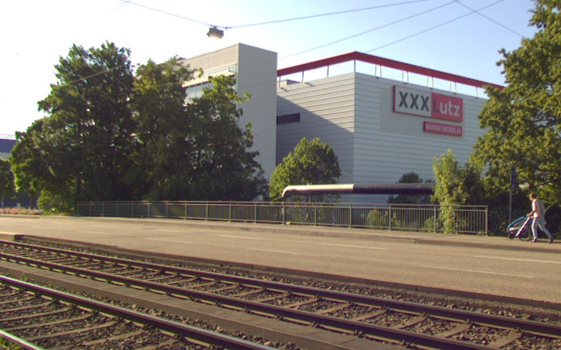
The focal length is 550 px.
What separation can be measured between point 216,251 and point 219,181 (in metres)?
25.5

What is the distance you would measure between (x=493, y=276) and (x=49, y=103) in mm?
47954

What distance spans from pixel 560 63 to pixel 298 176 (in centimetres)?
3729

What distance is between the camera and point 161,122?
4729 centimetres

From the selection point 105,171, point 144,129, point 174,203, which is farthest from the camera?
point 105,171

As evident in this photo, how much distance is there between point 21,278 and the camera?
11404 mm

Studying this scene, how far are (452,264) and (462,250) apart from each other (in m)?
4.71

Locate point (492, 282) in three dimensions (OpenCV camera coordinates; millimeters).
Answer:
(4211, 2074, 10653)

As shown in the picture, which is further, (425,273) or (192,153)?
(192,153)

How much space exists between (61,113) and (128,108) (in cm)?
593

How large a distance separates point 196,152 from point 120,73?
13604mm

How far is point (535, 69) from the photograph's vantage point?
2354 cm

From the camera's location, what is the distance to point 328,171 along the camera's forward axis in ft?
191

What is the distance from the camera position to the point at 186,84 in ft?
155

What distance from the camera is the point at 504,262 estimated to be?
14863 mm

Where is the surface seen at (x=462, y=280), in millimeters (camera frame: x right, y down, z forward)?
(3752, 2115, 11110)

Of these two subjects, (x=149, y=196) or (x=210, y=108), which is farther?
(x=149, y=196)

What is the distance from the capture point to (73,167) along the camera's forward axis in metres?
49.9

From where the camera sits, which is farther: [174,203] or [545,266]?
[174,203]

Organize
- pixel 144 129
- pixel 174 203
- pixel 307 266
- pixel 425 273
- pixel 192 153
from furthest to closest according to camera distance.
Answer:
pixel 144 129, pixel 192 153, pixel 174 203, pixel 307 266, pixel 425 273

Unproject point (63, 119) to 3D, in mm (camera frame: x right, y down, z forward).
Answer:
(-18919, -4733, 50519)

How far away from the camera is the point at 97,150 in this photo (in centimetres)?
5091

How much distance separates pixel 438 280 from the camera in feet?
35.9
